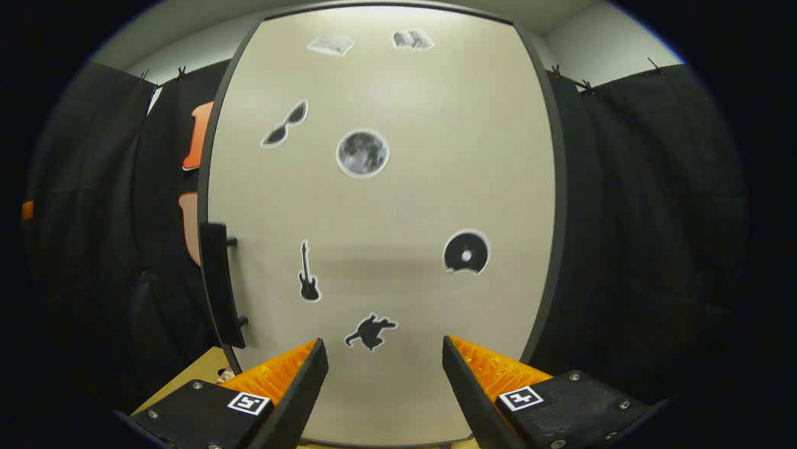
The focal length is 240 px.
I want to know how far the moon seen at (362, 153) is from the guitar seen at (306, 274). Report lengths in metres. 0.144 metres.
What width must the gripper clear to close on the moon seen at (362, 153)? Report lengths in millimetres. 51 millimetres.
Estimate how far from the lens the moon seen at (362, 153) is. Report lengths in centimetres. 21.8 centimetres.
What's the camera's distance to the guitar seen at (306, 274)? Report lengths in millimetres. 231 millimetres.
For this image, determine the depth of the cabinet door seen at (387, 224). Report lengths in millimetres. 225 millimetres.
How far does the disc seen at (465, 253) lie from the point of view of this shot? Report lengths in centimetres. 22.8 centimetres.
